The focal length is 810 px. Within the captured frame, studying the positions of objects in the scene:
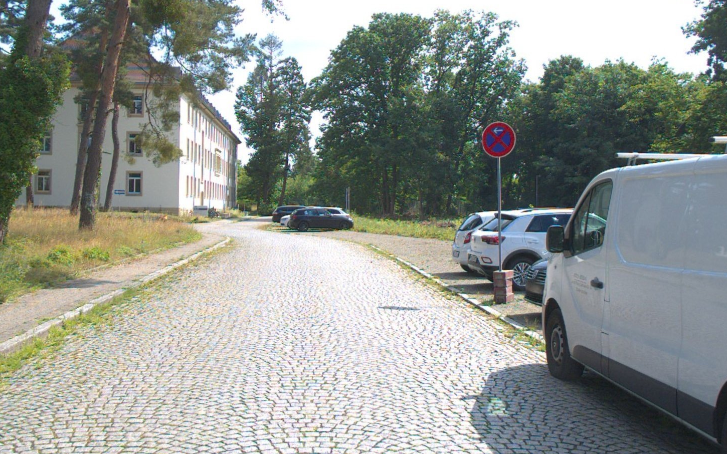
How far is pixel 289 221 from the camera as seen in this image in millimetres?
55636

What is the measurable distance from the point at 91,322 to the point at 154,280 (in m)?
5.75

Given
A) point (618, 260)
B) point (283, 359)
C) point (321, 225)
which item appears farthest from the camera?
point (321, 225)

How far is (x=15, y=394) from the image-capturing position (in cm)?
679

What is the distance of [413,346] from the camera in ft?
30.8

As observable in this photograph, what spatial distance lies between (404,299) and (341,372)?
20.6ft

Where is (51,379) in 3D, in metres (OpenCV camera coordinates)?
(-2.82, 1.32, 7.27)

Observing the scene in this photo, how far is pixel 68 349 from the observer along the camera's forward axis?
29.3 feet

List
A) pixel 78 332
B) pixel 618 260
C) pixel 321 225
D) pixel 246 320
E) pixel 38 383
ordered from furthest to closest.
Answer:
pixel 321 225 → pixel 246 320 → pixel 78 332 → pixel 38 383 → pixel 618 260

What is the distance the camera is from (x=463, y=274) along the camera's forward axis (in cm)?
1986

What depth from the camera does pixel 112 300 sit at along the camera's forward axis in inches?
503

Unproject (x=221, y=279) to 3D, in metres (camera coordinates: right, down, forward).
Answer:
(-2.98, 1.05, 16.92)

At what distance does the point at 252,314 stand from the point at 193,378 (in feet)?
13.7

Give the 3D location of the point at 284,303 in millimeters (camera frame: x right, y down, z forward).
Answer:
(-1267, 1157, 12851)

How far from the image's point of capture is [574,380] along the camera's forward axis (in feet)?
25.4

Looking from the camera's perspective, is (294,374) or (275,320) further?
(275,320)

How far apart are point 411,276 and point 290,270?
2.87 meters

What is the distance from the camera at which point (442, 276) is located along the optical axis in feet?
62.8

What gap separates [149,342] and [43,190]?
233 feet

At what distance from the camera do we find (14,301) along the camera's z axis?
11.9 metres

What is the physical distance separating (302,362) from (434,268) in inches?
536

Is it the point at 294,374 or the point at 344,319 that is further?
the point at 344,319

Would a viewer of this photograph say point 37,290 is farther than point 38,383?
Yes
